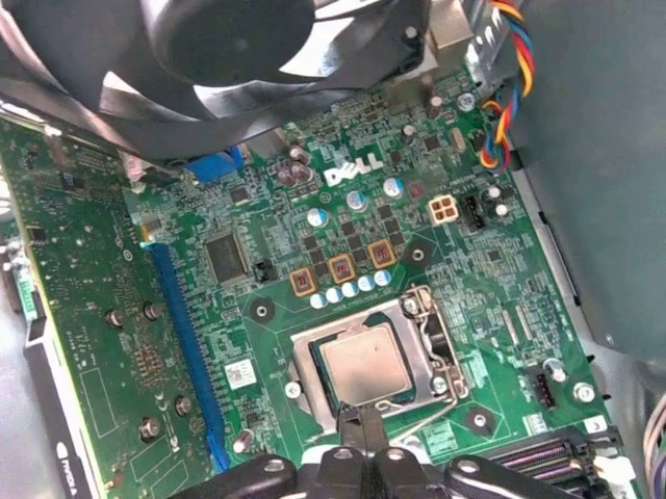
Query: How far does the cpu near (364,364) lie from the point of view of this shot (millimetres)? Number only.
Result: 178
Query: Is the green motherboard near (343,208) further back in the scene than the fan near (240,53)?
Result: yep
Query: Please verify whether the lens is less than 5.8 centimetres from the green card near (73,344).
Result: nope
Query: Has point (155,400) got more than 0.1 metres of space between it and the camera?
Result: yep
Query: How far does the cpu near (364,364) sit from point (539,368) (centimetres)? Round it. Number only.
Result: 7
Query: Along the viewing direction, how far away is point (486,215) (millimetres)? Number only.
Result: 171
